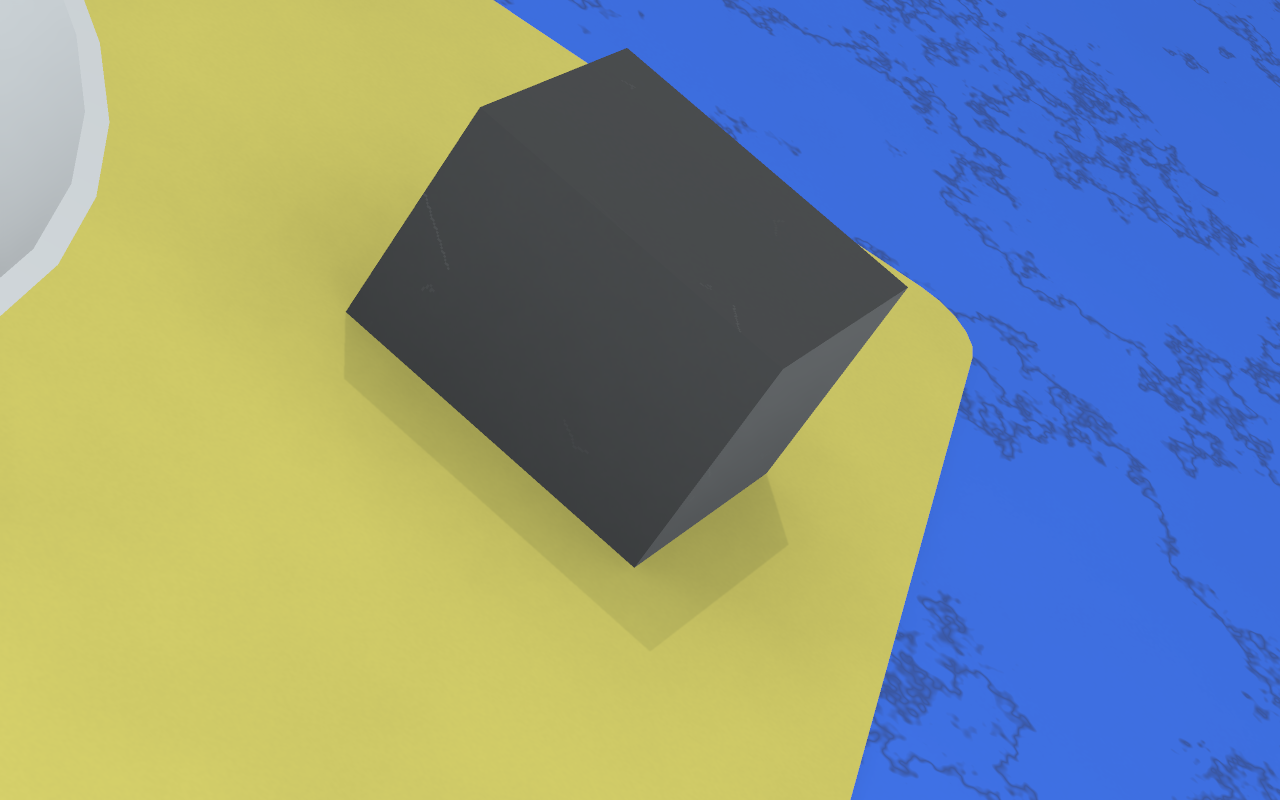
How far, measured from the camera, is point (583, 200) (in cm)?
46.2

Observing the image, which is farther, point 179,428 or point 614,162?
point 614,162

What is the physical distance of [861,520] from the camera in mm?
519

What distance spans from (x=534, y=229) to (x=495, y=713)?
73 millimetres

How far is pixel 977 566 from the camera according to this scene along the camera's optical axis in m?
0.53

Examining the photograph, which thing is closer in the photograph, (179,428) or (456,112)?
(179,428)

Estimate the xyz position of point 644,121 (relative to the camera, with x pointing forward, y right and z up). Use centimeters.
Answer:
(49.0, 0.1, 4.0)

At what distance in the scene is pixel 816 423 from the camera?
535mm

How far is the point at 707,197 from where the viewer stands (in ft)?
1.58

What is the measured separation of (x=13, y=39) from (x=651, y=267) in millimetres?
101

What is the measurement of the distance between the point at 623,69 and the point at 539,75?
0.08m

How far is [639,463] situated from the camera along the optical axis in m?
0.47

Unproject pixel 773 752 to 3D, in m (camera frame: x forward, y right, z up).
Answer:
(0.458, 0.018, -0.048)

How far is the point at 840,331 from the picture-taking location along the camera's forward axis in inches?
18.64

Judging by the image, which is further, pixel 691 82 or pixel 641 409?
pixel 691 82

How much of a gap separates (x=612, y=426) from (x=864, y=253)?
0.171 feet

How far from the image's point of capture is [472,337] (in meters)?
0.47
